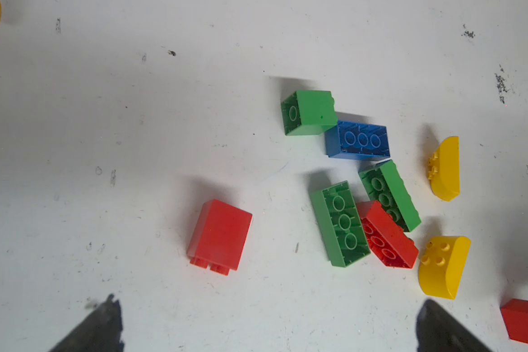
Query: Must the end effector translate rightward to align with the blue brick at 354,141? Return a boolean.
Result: true
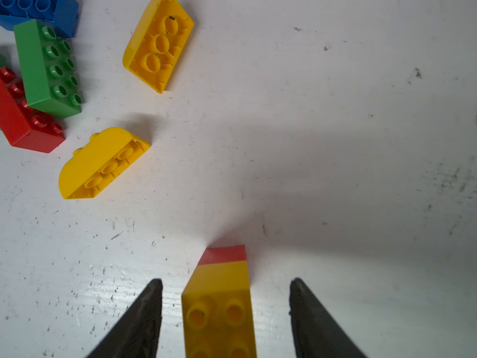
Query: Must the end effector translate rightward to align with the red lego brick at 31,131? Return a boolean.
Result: false
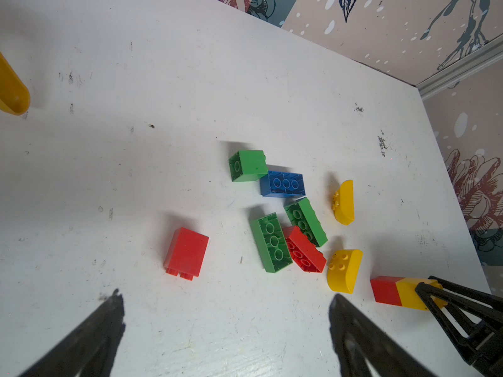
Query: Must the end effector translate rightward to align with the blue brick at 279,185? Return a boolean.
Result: true
